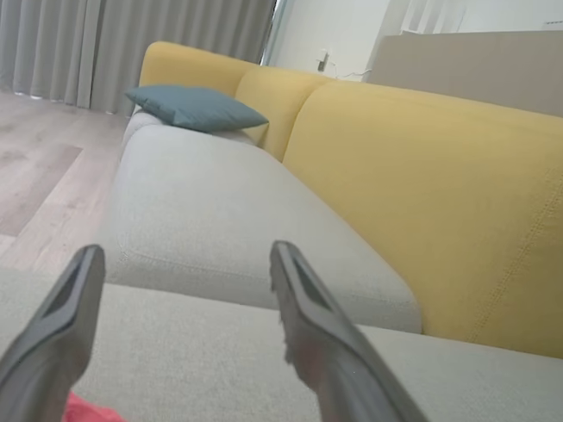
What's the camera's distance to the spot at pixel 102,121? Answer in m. approx. 3.03 meters
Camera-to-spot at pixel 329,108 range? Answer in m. approx. 1.43 meters
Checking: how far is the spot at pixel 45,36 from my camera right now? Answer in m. approx. 3.08 meters
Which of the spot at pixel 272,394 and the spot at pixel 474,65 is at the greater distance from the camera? the spot at pixel 474,65
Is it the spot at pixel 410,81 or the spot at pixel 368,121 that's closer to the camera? the spot at pixel 368,121
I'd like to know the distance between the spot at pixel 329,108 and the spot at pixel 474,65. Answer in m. approx. 0.42 meters
